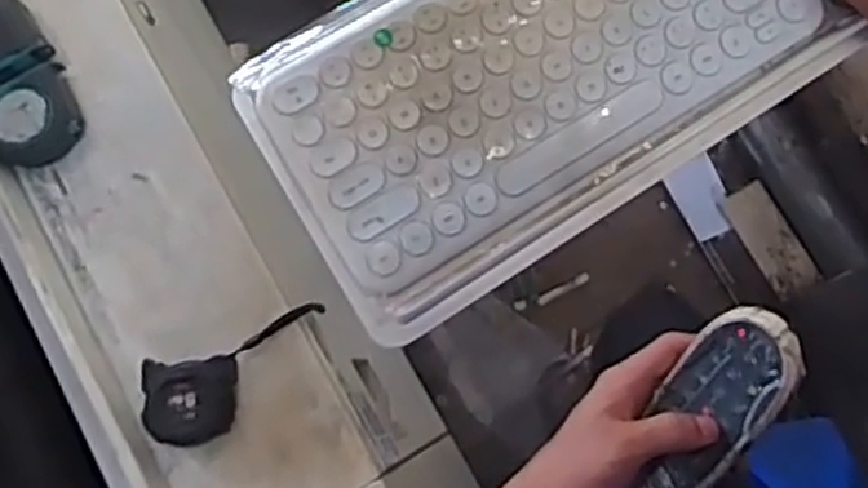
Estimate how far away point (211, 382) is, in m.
0.732
